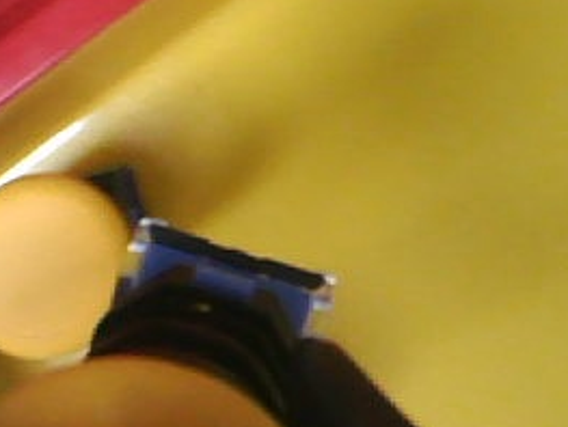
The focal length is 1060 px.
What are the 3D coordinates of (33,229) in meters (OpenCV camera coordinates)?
(-0.051, 0.004, 0.214)

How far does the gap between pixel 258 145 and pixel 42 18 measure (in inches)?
2.82

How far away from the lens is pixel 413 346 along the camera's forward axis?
11.97 inches

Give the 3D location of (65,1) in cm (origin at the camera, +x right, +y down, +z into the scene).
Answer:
(-5.4, -5.3, 25.8)

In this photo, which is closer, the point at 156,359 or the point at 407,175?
the point at 156,359

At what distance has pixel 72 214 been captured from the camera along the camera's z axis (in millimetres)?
215

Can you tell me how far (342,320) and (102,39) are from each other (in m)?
0.102

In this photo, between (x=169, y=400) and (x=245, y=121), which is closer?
(x=169, y=400)

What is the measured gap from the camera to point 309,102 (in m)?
0.296

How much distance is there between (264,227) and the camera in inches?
11.72

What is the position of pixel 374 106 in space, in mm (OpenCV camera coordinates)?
(25, -29, 298)

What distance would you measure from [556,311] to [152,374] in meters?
0.229

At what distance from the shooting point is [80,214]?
0.216 m

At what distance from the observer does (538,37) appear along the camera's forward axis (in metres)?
0.299

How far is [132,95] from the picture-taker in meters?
0.291

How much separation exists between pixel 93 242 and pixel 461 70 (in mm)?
128

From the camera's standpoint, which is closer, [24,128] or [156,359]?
[156,359]

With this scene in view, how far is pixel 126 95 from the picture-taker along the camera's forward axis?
29.0 cm

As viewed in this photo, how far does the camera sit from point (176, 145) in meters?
0.293

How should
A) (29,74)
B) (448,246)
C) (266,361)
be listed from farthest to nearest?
1. (448,246)
2. (29,74)
3. (266,361)

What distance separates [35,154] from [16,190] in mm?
75

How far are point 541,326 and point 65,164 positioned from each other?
13.6 cm

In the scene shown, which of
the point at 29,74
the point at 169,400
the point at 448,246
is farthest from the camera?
the point at 448,246
